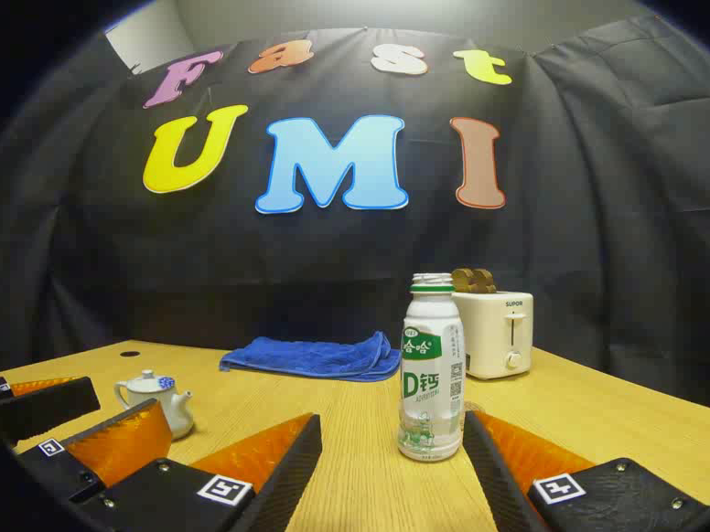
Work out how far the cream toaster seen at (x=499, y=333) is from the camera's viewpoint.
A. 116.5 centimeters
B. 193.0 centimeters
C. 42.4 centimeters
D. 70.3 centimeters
C
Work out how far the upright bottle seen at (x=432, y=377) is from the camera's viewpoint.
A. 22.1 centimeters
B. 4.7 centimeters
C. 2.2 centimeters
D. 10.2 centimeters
A
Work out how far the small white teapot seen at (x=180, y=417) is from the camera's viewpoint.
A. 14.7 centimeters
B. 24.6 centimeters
B
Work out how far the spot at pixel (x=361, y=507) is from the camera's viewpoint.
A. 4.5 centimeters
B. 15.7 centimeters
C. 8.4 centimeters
B
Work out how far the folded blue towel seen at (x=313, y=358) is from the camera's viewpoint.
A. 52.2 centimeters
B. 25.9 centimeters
A
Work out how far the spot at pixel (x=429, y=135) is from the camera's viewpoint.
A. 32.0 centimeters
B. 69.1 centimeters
B
